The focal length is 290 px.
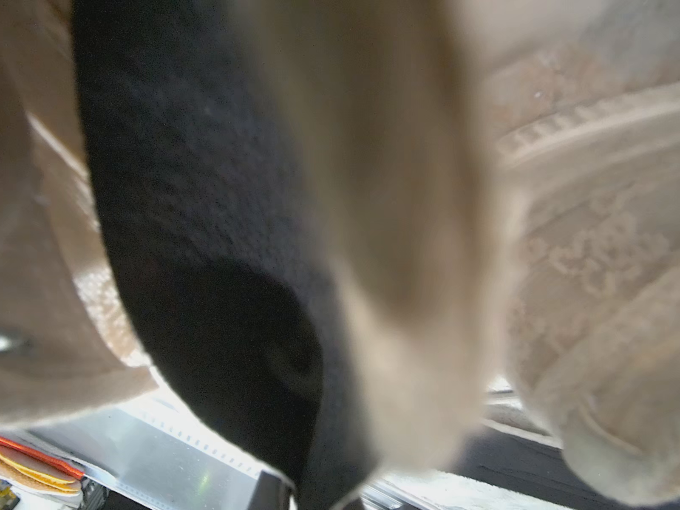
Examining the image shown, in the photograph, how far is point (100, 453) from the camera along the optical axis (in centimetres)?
38.3

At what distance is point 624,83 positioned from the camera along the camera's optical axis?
9.5 cm

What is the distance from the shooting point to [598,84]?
95 mm

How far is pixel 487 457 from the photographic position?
211 mm

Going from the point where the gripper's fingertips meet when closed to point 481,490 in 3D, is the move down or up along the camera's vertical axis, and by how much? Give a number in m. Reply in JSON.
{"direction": "down", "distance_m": 0.125}

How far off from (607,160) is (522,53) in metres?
0.042

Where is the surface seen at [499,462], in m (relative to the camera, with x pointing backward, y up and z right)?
(-0.211, -0.137, 0.111)

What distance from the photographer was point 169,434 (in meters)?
0.299

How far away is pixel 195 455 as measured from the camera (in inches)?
12.45

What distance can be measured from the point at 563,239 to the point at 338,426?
100 mm

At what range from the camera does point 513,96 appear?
0.098 metres

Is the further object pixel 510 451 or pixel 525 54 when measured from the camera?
pixel 510 451

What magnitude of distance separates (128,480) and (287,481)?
57.9 cm

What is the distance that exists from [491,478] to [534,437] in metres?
0.063

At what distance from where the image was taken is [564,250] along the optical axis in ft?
0.375

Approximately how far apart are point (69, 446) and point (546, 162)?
666 mm

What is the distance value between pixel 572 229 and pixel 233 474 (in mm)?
394

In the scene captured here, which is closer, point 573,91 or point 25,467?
point 573,91

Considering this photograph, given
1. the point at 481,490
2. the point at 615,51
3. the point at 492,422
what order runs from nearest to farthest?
the point at 615,51
the point at 492,422
the point at 481,490

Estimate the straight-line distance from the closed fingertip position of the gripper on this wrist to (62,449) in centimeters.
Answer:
60.4

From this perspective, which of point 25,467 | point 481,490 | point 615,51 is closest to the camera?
point 615,51

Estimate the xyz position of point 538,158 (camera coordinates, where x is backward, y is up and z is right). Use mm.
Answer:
(-105, 29, 63)

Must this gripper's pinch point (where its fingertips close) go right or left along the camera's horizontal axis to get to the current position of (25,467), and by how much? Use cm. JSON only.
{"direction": "left", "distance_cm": 47.2}

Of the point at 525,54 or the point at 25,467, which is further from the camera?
the point at 25,467

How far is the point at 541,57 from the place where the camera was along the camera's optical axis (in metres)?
0.093

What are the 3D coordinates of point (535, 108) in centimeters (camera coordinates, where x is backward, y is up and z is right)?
(-9.8, 4.1, 5.8)

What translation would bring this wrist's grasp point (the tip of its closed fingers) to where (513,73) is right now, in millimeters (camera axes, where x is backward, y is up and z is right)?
(-3, 105, 62)
